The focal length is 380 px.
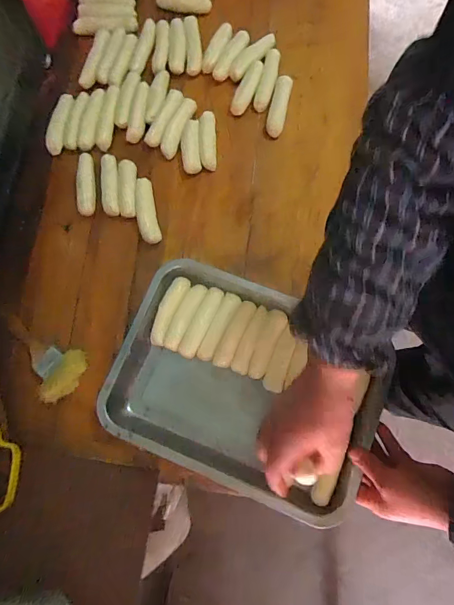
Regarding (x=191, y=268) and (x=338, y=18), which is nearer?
(x=191, y=268)

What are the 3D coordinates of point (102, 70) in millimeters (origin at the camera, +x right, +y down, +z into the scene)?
(-222, -414, 673)

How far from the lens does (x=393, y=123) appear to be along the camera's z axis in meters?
0.266

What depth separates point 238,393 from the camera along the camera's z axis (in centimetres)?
55.5

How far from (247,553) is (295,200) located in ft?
3.426

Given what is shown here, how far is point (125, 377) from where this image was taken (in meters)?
0.544

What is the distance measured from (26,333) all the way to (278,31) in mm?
688

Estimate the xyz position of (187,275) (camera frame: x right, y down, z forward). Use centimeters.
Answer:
(-5.8, -3.9, 55.2)

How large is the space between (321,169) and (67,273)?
0.461 meters

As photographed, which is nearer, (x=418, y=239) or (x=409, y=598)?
(x=418, y=239)

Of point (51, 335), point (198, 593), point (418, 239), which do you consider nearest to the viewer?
point (418, 239)

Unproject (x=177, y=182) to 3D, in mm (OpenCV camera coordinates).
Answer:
(-83, -202, 632)

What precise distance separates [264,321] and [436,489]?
27.3cm

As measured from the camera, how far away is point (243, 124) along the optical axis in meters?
0.638

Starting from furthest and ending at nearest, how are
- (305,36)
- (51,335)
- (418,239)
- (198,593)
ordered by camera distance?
1. (198,593)
2. (305,36)
3. (51,335)
4. (418,239)

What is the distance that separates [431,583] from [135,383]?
4.129ft

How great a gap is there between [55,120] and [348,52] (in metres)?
0.546

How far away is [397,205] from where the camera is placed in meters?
0.290

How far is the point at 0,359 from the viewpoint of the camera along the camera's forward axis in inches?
22.12

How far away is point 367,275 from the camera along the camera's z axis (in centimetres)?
32.0

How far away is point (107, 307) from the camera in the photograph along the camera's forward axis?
66.7cm

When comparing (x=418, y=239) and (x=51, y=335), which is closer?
(x=418, y=239)

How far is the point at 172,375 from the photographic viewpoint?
561 mm
